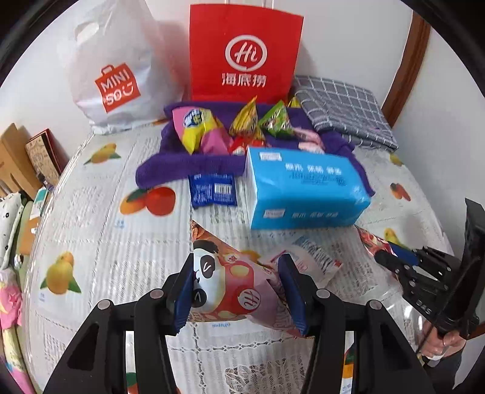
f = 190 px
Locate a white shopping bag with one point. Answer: (118, 76)
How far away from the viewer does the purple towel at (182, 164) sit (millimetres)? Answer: 237mm
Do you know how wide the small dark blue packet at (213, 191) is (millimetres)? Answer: 59mm
